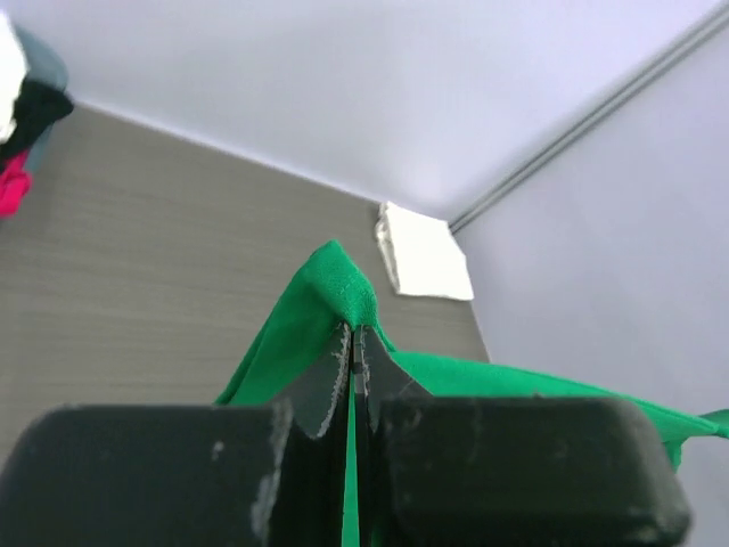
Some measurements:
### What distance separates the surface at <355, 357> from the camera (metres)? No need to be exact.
About 0.11 m.

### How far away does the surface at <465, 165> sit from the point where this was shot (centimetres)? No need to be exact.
That's 108 cm.

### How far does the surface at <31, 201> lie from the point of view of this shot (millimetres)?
Roughly 598 mm from the viewpoint.

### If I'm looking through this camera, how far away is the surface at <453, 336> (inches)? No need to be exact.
About 40 in.

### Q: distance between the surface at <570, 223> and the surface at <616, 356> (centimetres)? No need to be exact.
approx 31 cm

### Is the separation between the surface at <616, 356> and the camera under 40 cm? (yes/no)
no

